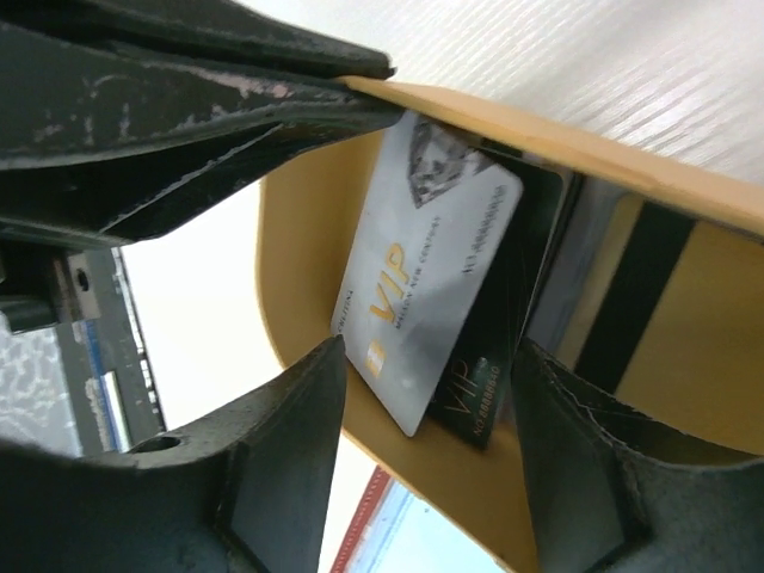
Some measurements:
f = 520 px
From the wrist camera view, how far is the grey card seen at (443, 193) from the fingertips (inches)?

1.7

